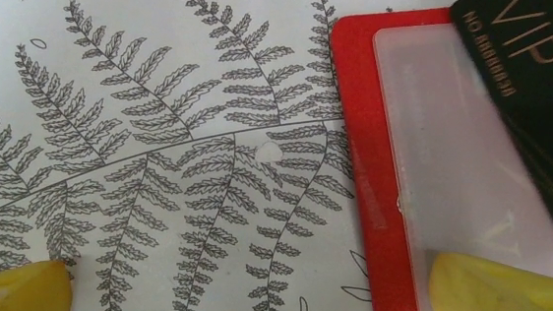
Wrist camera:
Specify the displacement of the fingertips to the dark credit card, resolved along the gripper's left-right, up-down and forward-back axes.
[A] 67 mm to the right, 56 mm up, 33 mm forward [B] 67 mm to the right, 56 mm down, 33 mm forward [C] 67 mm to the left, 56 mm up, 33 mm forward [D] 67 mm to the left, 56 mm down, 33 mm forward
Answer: [A] 67 mm to the right, 56 mm up, 33 mm forward
